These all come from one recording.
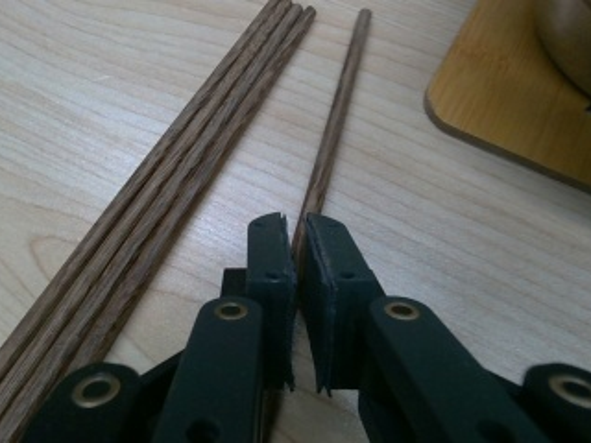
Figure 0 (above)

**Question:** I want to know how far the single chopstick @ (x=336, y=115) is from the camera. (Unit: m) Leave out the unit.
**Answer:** 0.135

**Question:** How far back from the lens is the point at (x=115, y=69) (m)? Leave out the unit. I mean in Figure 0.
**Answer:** 0.142

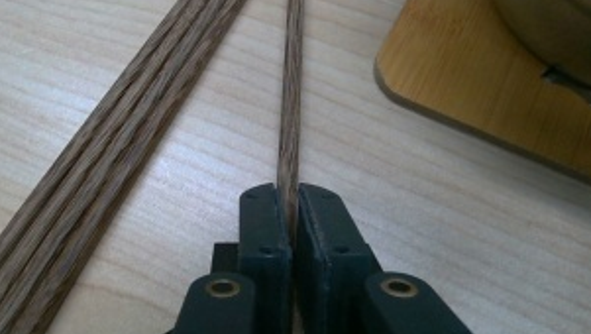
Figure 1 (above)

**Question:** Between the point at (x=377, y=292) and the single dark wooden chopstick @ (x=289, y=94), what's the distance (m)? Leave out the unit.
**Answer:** 0.079

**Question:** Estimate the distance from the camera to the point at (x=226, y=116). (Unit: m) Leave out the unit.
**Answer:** 0.130

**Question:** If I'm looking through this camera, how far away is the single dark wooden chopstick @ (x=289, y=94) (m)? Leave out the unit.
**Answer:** 0.133

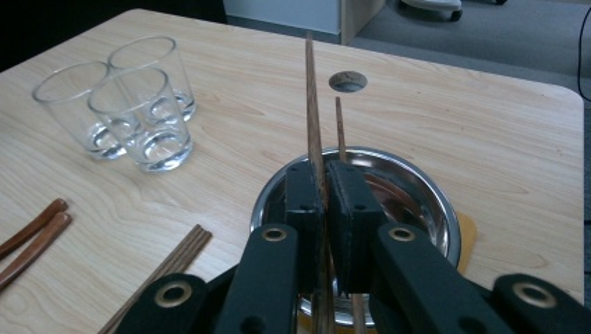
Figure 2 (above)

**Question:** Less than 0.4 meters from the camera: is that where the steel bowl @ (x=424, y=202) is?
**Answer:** Yes

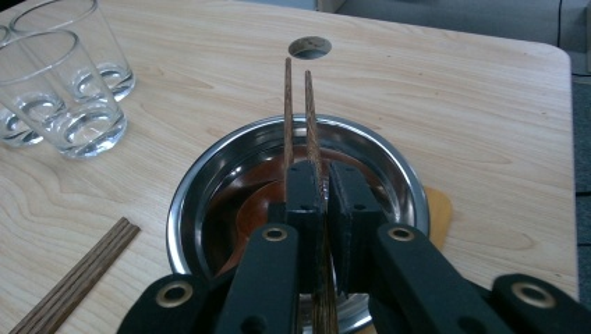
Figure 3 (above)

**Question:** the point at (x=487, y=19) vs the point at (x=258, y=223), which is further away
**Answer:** point at (x=487, y=19)

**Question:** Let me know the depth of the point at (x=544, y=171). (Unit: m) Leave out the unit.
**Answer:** 0.215

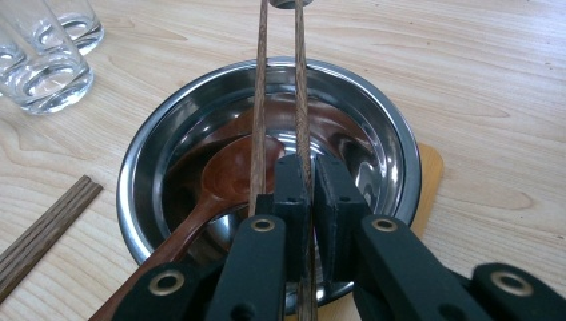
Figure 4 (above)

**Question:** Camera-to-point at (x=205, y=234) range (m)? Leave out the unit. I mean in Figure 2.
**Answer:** 0.260

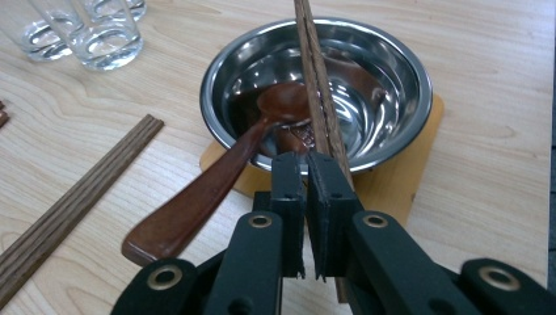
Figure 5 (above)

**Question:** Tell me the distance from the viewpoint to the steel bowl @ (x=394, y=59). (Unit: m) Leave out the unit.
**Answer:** 0.185

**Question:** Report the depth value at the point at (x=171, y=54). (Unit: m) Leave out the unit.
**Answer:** 0.281

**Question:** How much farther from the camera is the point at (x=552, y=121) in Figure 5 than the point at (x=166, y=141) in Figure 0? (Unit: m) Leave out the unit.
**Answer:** 0.074

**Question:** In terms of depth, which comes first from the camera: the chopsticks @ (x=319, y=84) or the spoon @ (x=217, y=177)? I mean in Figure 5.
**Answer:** spoon

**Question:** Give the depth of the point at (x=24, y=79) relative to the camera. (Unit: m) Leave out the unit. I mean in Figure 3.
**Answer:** 0.202

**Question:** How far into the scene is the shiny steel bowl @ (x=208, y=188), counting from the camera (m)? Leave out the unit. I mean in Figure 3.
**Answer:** 0.184

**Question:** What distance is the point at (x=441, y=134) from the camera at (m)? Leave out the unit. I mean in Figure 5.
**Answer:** 0.203

